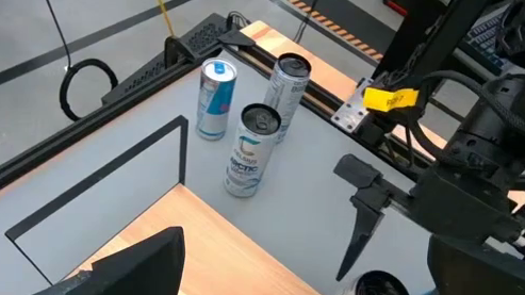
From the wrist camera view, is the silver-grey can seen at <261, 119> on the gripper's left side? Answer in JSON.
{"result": true}
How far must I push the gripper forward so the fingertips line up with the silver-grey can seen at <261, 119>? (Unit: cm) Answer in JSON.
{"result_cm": 35.4}
